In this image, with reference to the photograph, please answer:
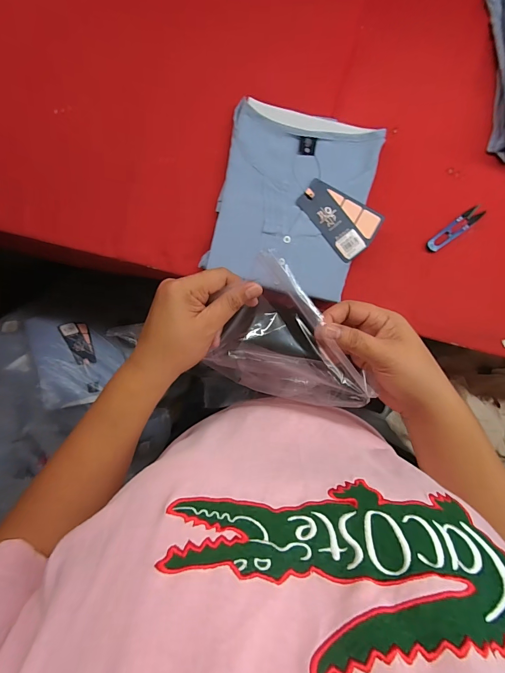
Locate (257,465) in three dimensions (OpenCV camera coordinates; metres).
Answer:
(0.004, 0.098, 0.263)

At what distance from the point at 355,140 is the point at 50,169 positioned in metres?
0.493

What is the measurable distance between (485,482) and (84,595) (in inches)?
13.05

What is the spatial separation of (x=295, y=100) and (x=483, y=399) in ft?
2.308

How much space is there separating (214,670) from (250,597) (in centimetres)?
3.2

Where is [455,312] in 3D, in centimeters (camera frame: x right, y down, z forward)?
(32.2, -3.7, 54.7)

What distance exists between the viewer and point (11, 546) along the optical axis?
0.275 m

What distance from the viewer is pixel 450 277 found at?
0.538 m

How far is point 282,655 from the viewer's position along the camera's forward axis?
0.511 ft

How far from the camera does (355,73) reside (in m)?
0.533

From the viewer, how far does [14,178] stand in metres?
0.563

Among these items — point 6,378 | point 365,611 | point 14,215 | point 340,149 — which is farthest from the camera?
point 6,378

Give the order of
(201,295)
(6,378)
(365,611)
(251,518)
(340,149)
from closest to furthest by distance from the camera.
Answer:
(365,611) < (251,518) < (201,295) < (340,149) < (6,378)

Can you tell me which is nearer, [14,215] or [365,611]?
[365,611]

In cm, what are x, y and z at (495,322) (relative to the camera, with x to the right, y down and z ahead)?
(39.0, -2.2, 55.6)

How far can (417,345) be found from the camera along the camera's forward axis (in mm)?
328

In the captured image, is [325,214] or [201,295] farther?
[325,214]

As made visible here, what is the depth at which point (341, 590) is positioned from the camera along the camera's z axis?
0.182 meters

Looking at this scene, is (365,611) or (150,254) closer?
(365,611)

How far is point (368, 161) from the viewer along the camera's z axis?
500mm

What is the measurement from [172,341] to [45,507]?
18.1 cm

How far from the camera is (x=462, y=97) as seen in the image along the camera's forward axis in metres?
0.520

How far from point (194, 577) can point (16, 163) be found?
66.7cm
